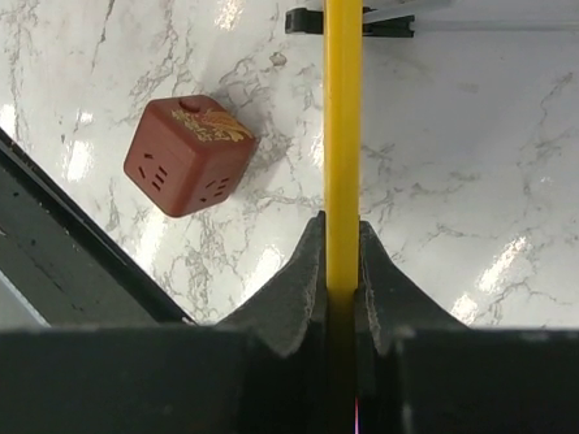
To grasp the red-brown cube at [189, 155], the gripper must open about 74 mm.
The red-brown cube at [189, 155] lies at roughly 304 mm from the camera.
